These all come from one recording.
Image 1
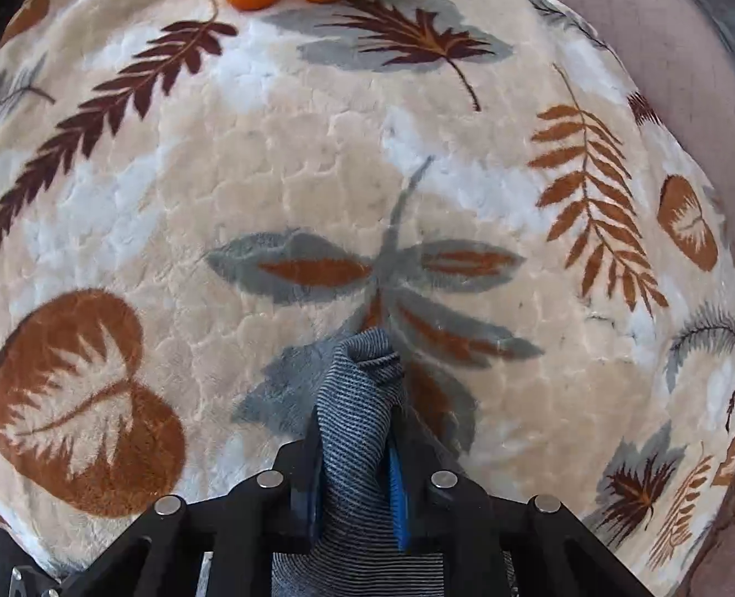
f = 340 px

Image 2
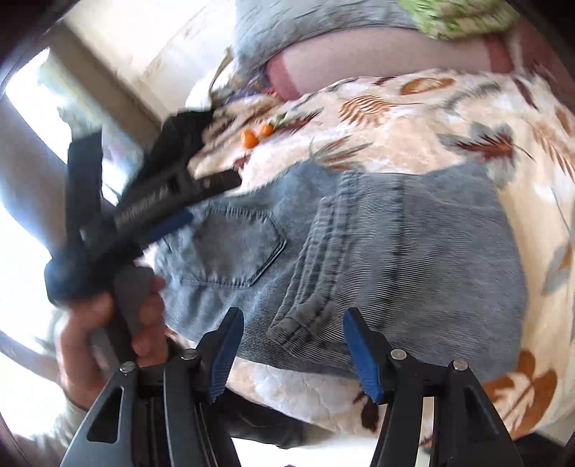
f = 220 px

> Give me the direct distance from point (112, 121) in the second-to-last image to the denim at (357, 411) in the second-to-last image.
Around 20.0 centimetres.
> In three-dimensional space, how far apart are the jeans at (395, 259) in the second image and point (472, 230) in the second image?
Around 7.2 centimetres.
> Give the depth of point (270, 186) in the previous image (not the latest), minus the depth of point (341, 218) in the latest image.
-5.2 centimetres.
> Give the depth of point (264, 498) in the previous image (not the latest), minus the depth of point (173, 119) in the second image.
-51.7 centimetres.
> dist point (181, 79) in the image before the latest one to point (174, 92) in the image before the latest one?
Around 1.0 centimetres.
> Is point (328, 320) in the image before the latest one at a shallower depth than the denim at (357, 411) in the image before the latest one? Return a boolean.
False
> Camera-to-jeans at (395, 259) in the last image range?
Around 15.5 centimetres.
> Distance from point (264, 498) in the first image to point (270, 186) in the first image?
Around 12.9 centimetres.
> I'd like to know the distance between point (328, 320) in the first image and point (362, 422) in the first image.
Around 6.0 centimetres.
